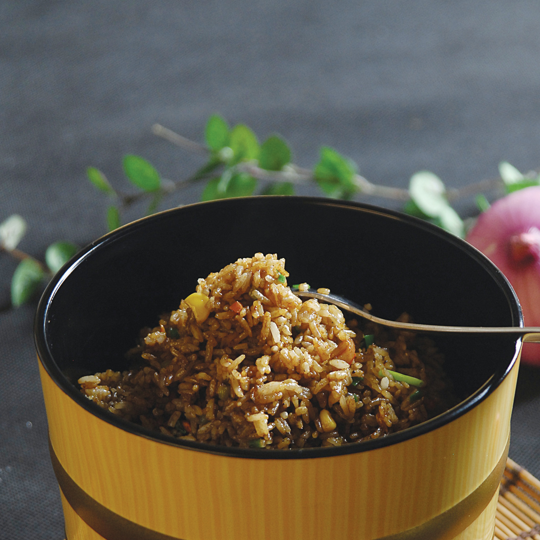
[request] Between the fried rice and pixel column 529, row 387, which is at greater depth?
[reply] pixel column 529, row 387
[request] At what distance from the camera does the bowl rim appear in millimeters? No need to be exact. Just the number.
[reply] 374
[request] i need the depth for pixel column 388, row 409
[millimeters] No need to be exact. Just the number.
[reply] 452
